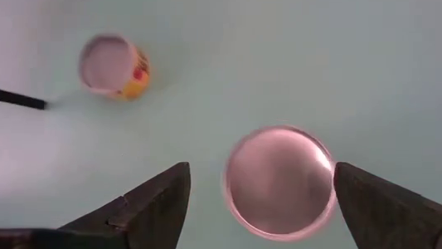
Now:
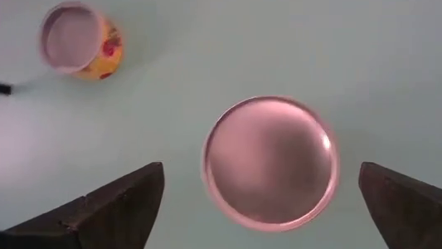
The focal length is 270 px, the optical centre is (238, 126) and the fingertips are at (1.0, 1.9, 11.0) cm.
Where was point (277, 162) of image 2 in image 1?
[286, 183]
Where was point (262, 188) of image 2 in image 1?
[272, 205]
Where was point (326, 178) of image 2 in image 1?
[326, 197]
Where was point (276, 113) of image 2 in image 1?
[289, 141]
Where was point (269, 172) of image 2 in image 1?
[278, 190]
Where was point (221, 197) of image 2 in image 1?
[236, 209]
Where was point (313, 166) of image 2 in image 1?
[315, 187]
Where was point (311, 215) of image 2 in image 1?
[311, 227]
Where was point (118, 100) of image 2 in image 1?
[143, 119]
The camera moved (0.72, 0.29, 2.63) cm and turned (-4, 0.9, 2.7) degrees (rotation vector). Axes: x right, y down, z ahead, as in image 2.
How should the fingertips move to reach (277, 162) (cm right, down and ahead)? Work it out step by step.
In image 1: (286, 183)
Lens distortion: small
With the camera's turn undone = (286, 183) rotated by (4, -0.9, -2.7) degrees = (283, 161)
Parallax in x = 283 - 277 = 6 px, too small to triangulate
Estimated depth ≈ 12.6 cm
Right of the camera = (x - centre x) × depth / focal length = (277 - 238) × 12.6 / 270 = 1.8 cm
Down from the camera = (y - centre y) × depth / focal length = (162 - 126) × 12.6 / 270 = 1.7 cm
Offset = (right, down, depth) - fingertips = (1.8, 1.7, 12.6) - (1.0, 1.9, 11.0) = (0.8, -0.2, 1.6) cm
Between the fingers? no
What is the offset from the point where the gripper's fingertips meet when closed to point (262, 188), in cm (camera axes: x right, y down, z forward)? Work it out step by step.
In image 1: (272, 205)
Lens distortion: small
With the camera's turn undone = (272, 205) rotated by (4, -0.9, -2.7) degrees = (270, 183)
Parallax in x = 270 - 262 = 8 px, too small to triangulate
Estimated depth ≈ 12.7 cm
Right of the camera = (x - centre x) × depth / focal length = (262 - 238) × 12.7 / 270 = 1.1 cm
Down from the camera = (y - centre y) × depth / focal length = (188 - 126) × 12.7 / 270 = 2.9 cm
Offset = (right, down, depth) - fingertips = (1.1, 2.9, 12.7) - (1.0, 1.9, 11.0) = (0.1, 1.0, 1.7) cm
Between the fingers? maybe
